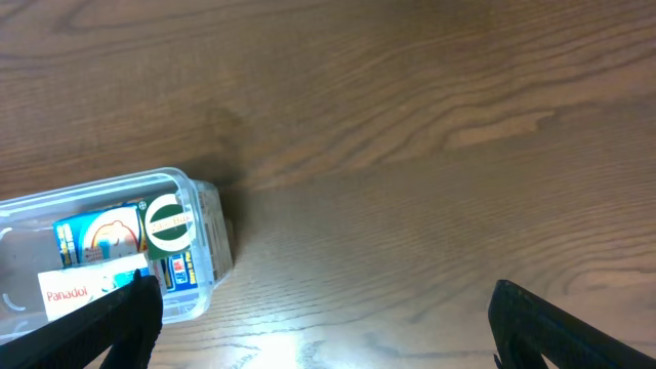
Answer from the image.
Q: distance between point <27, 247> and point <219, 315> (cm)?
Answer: I'd say 25.5 centimetres.
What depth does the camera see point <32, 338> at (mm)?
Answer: Depth: 60 millimetres.
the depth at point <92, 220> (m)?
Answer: Looks like 0.335 metres.
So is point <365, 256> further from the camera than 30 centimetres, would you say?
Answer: Yes.
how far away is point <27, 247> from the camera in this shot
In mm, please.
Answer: Point <27, 247> sits about 403 millimetres away.
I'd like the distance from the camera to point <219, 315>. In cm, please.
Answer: Around 38.1 centimetres.
